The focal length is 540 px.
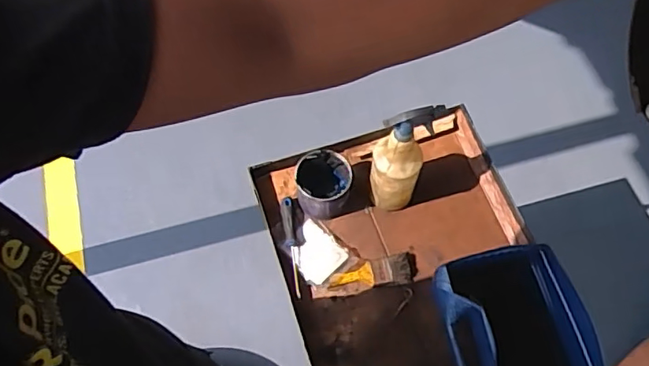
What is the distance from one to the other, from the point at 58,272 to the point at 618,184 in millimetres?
1984

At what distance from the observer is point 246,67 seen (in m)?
0.283

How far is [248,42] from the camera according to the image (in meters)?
0.274

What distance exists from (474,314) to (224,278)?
109.2cm

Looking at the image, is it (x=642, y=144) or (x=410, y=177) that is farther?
(x=642, y=144)

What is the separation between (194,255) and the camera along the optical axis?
5.930ft

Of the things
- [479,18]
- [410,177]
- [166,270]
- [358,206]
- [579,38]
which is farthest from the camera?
[579,38]

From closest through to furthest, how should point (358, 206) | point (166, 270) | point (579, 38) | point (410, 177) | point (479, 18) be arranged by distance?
point (479, 18) → point (410, 177) → point (358, 206) → point (166, 270) → point (579, 38)

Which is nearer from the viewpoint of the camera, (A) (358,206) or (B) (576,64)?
(A) (358,206)

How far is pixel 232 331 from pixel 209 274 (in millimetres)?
205

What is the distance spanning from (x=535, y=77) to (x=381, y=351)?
157.8 cm

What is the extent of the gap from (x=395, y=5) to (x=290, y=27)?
5.4cm

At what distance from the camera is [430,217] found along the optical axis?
1.027m

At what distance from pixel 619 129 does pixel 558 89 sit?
276mm

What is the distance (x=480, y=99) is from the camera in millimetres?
2214

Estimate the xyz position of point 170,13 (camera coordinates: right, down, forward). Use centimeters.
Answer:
(-7.5, -8.3, 26.3)

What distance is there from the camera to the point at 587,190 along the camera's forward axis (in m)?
1.887

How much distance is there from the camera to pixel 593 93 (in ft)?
6.736

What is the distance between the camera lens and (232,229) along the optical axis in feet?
5.974

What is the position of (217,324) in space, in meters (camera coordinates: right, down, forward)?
(-0.346, 0.459, 1.742)

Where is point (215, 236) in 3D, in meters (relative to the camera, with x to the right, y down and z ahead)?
(-0.370, 0.180, 1.822)

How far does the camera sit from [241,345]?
1.716 meters

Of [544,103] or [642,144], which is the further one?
[544,103]
